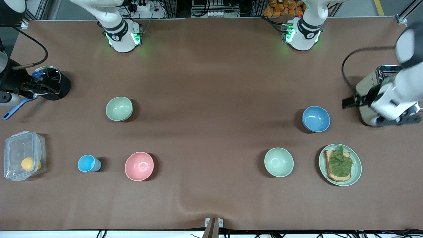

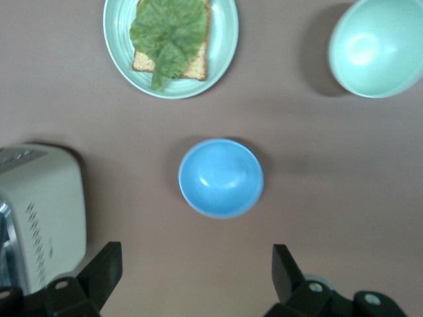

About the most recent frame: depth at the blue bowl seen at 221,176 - 46.1 cm
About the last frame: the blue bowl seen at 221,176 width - 14.1 cm
